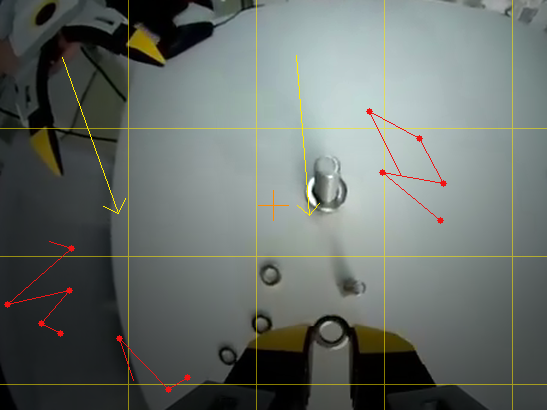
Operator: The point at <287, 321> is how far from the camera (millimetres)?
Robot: Roughly 204 mm from the viewpoint.
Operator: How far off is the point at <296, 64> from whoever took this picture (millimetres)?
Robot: Looks like 299 mm.
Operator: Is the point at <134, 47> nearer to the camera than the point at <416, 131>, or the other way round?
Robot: The closer one is the point at <134, 47>.
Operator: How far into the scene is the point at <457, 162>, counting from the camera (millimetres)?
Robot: Somewhere near 222 mm.
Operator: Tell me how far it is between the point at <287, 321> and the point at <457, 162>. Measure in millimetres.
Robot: Approximately 241 mm.
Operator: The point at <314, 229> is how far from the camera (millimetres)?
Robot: Around 226 mm.
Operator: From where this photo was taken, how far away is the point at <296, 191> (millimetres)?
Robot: It's roughly 241 mm from the lens.
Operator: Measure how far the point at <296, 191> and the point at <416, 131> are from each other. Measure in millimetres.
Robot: Roughly 151 mm in a straight line.
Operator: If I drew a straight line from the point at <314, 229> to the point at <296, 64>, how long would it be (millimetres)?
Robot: I get 220 mm.
